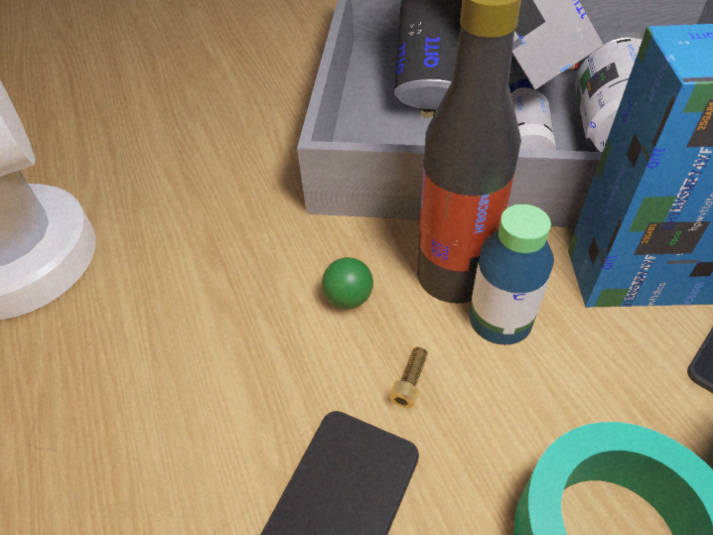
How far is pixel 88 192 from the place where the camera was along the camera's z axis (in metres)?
0.562

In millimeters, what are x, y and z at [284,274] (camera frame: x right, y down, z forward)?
(-59, 6, 488)

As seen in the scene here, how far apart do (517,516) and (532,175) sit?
0.254 metres

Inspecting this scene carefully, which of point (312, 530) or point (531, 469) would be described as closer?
point (312, 530)

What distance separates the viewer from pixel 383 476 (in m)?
0.370

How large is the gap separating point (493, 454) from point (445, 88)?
32.7 cm

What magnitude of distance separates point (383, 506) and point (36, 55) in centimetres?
68.8

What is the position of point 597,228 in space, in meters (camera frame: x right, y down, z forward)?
(0.172, -0.028, 0.425)

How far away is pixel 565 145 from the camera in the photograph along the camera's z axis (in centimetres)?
57.3

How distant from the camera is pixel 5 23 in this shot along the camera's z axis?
2.570 feet

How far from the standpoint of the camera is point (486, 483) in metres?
0.373

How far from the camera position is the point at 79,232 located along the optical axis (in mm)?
484

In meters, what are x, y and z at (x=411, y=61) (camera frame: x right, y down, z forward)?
(0.051, -0.191, 0.546)

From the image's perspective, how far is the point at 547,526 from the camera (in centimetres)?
31.0

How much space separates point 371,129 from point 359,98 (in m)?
0.055

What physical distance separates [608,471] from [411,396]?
0.415 feet

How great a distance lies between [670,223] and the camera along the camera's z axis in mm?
383

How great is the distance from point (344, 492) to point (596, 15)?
578mm

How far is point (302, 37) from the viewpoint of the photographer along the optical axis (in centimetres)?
72.8
